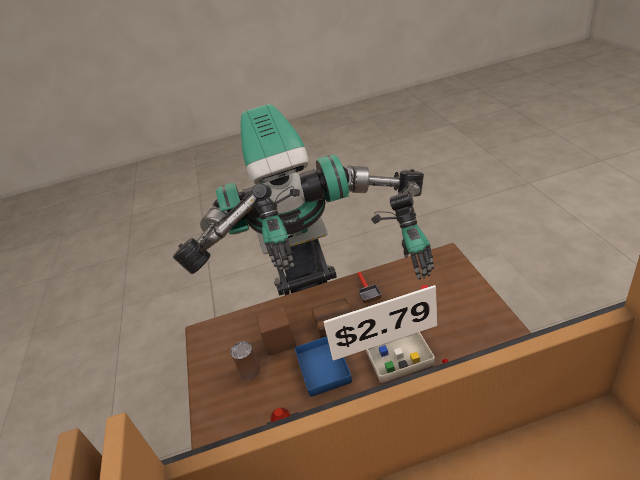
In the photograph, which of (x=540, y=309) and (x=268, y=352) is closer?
(x=268, y=352)

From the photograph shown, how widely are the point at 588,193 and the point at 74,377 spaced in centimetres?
349.7

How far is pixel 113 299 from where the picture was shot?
3292 millimetres

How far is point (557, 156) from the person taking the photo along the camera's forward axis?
3751mm

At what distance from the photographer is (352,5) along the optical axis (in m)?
4.73

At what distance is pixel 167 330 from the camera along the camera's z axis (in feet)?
9.72

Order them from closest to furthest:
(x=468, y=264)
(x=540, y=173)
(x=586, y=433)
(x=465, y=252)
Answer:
(x=586, y=433), (x=468, y=264), (x=465, y=252), (x=540, y=173)

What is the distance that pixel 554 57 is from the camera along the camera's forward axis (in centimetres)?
532.9

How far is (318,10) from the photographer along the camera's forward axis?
15.337 feet

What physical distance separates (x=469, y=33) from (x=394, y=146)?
6.209 ft

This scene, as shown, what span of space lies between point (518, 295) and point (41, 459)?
2.63 m

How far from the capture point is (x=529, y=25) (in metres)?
5.33

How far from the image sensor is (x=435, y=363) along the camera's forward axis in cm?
148.9

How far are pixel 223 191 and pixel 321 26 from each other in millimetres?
3577

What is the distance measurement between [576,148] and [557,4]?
2.45 metres

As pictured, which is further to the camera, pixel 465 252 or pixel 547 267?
pixel 465 252

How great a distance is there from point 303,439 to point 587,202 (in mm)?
3090

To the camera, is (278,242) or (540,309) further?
(540,309)

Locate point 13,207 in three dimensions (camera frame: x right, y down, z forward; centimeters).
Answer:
(-297.8, -31.6, 467.9)

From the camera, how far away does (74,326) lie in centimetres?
314.0

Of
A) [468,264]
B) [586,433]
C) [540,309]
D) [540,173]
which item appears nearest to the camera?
[586,433]

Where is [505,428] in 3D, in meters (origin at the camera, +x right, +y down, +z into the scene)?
(0.383, 0.389, 0.994)

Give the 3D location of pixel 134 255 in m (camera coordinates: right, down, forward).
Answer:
(-1.414, 0.118, 3.670)
